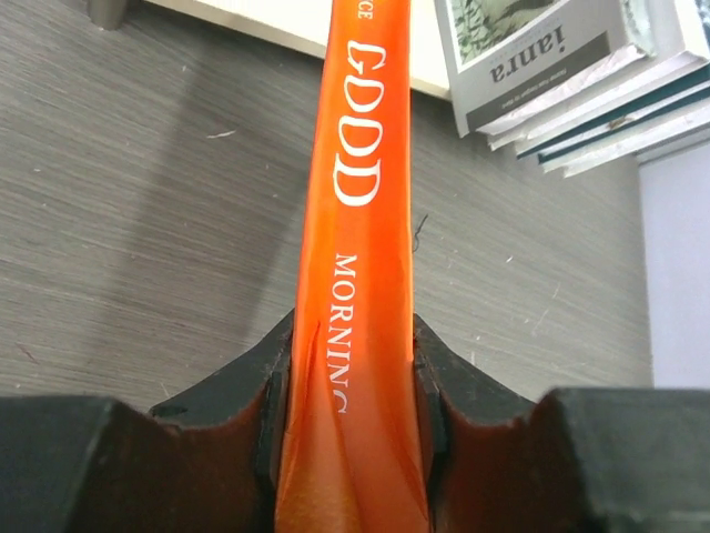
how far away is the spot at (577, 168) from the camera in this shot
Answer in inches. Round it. 20in.
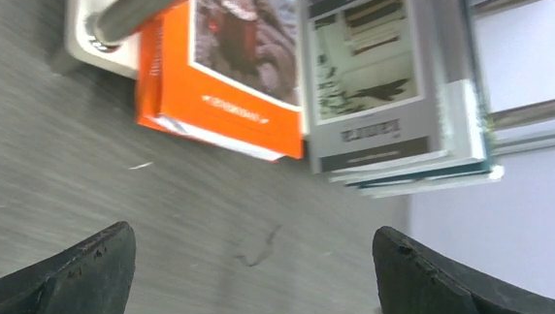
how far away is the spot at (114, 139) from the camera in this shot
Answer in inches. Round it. 15in.
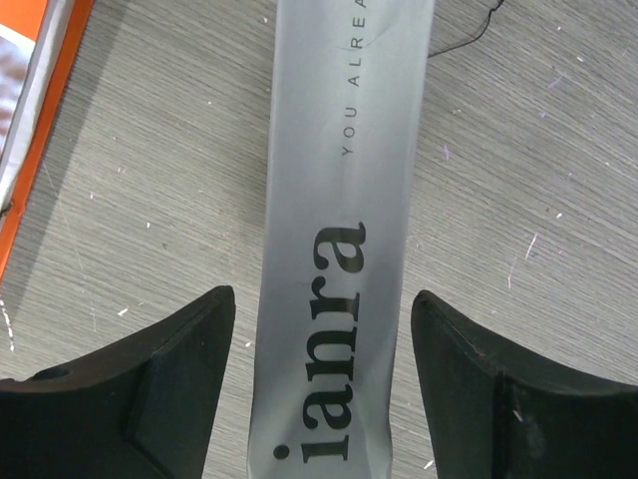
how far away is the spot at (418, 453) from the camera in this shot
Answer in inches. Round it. 12in.
